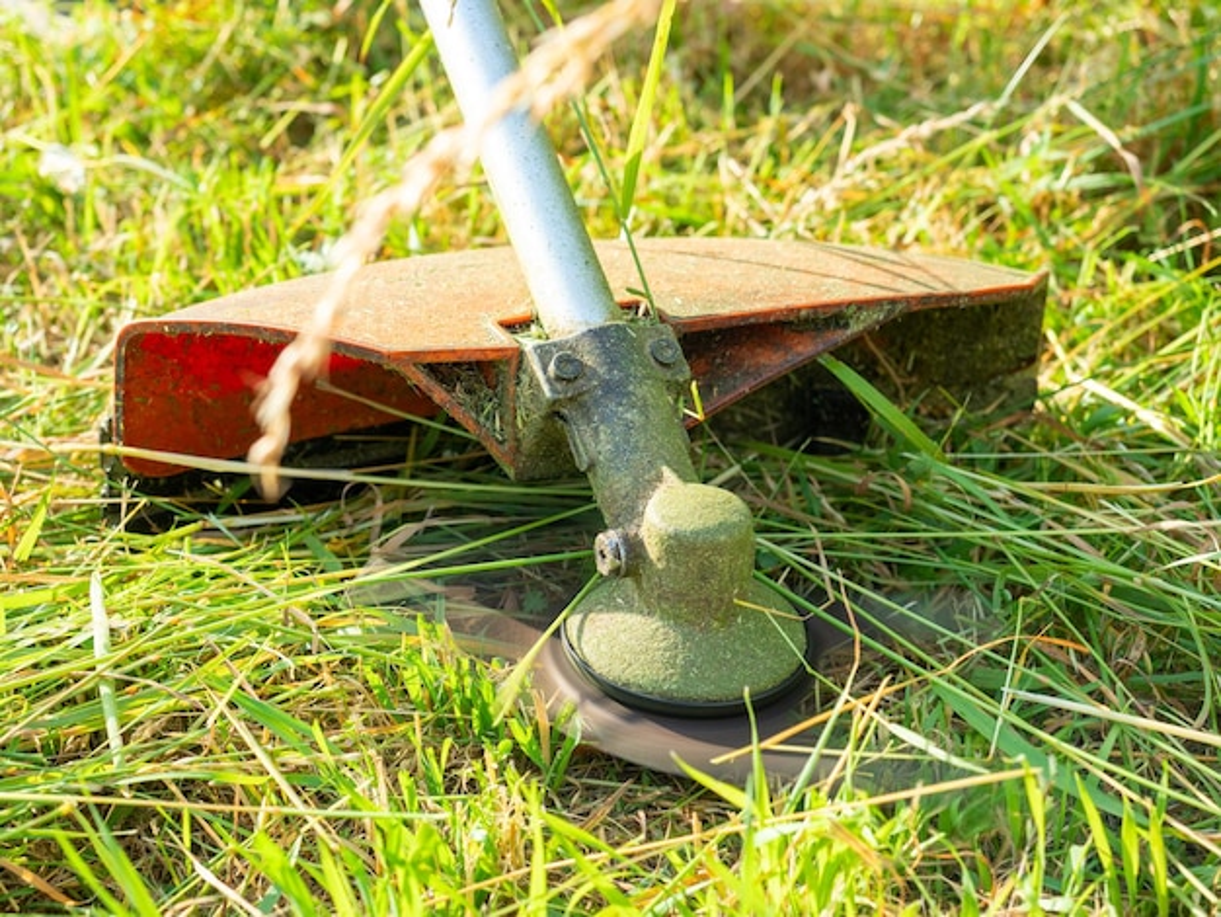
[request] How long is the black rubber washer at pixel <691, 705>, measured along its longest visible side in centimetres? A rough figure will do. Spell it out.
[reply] Seven centimetres
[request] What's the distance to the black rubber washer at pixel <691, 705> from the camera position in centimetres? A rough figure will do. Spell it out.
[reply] Sixty centimetres
